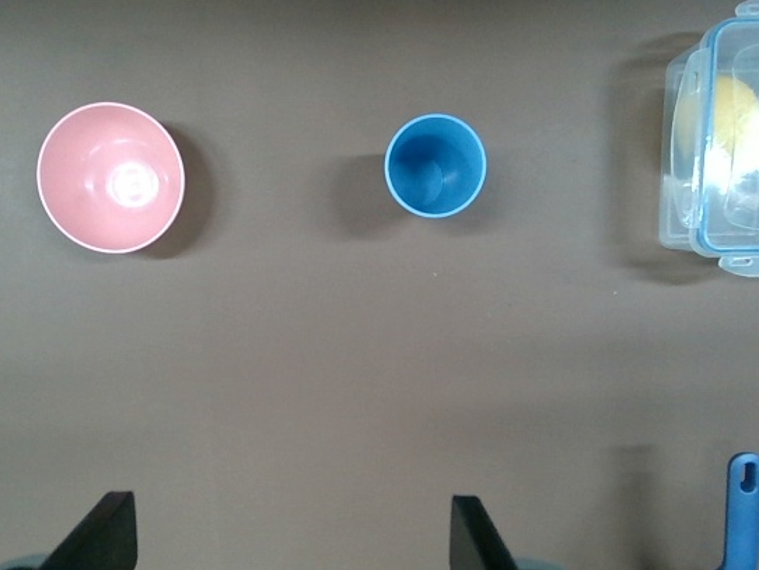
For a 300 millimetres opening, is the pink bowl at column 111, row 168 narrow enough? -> yes
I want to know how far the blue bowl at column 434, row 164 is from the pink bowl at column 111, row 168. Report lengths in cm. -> 31.8
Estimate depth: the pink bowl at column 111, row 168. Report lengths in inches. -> 20.9
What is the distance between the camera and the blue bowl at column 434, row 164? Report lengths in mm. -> 535
